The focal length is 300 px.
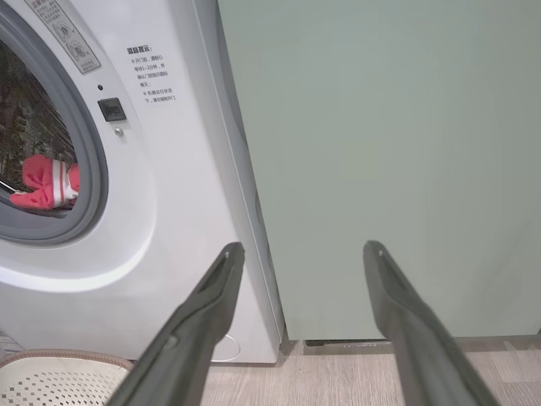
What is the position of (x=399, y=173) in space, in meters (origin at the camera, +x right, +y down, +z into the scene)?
(0.146, -0.034, 0.324)

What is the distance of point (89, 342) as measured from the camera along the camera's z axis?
587 mm

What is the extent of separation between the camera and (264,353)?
535mm

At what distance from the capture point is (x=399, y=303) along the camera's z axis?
7.5 centimetres

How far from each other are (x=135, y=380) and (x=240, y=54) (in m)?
0.284

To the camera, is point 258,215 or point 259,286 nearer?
point 258,215

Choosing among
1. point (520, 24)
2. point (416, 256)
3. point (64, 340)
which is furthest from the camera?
point (64, 340)

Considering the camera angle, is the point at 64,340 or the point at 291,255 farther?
the point at 64,340

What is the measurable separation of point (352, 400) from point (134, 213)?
47.5 cm

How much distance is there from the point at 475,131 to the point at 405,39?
11.9cm

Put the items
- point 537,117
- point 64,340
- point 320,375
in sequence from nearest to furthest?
point 537,117 < point 320,375 < point 64,340

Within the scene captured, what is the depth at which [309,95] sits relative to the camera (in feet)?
0.974

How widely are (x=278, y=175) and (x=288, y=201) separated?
0.117 ft

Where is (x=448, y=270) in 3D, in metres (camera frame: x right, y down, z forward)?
(0.250, 0.094, 0.386)

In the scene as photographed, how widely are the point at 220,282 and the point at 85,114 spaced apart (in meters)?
0.345

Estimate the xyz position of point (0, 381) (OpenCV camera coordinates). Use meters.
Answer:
(-0.462, 0.304, 0.506)

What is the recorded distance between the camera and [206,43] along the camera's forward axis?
11.40 inches

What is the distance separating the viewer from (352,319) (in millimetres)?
467

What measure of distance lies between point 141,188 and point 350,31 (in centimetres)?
29.2

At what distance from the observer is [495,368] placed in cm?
48.2

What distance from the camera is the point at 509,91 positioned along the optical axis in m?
0.266

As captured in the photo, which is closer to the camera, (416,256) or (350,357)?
(416,256)

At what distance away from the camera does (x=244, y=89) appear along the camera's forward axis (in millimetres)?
303
